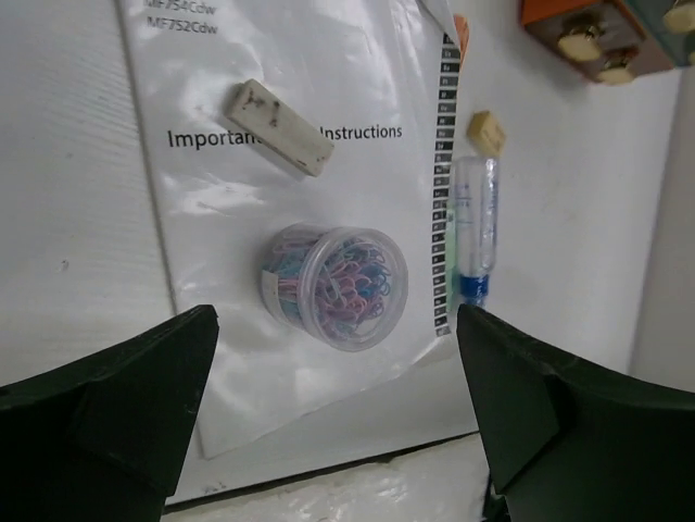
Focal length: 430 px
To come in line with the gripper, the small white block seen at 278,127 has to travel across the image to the right.
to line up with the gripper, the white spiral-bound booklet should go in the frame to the right.
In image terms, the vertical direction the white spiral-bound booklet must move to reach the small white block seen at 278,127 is up.
